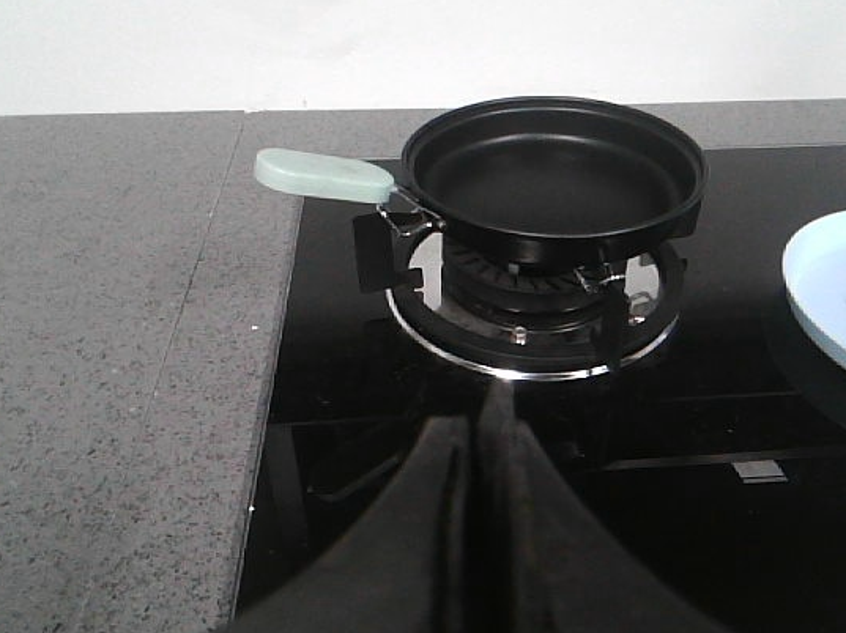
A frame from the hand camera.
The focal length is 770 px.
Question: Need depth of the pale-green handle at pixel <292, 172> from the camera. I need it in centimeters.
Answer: That's 34.0 centimeters.

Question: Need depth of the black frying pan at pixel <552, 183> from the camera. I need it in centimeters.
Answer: That's 46.3 centimeters.

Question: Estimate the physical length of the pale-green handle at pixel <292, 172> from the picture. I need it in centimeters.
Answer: I'd guess 6.2 centimeters.

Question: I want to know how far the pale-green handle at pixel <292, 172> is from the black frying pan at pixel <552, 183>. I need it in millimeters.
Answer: Roughly 176 millimeters in a straight line.

